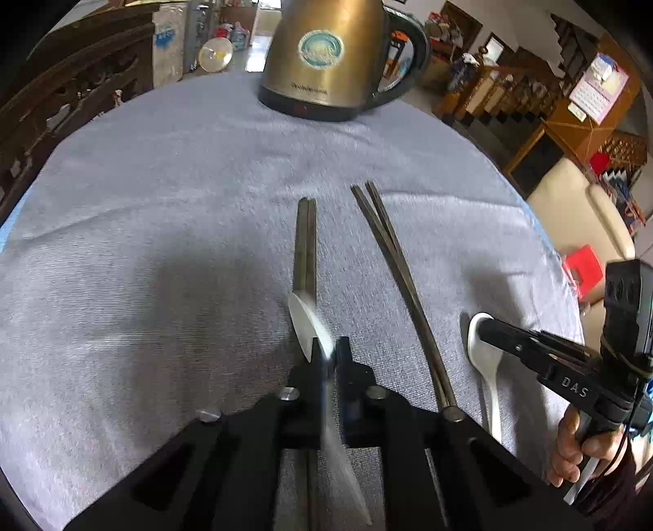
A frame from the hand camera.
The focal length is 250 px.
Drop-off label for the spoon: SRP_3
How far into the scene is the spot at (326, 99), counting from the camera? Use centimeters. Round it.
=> 26
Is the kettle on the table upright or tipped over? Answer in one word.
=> Upright
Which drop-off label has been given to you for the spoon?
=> SRP_3
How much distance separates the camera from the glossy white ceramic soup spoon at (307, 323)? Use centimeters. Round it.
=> 14
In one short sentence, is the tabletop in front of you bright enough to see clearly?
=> Yes, the tabletop is well lit and easy to see.
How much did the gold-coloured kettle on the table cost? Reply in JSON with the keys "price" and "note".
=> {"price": null, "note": "The kettle's price can't be told from the photo."}
